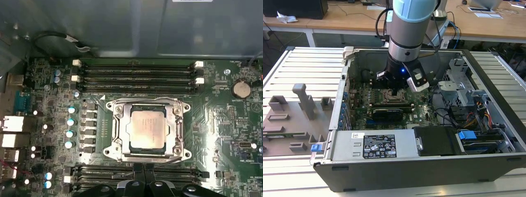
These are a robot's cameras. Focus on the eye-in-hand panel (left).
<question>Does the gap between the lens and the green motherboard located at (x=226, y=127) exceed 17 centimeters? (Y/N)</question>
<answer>Y</answer>
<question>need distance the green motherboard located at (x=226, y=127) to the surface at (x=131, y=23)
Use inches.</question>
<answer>6.4 inches</answer>
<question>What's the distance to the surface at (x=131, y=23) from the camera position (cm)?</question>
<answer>17.4 centimeters</answer>
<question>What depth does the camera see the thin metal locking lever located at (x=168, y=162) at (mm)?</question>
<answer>214 millimeters</answer>
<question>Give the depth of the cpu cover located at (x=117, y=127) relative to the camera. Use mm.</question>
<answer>221 millimeters</answer>
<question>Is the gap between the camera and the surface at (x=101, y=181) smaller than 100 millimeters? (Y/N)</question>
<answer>N</answer>
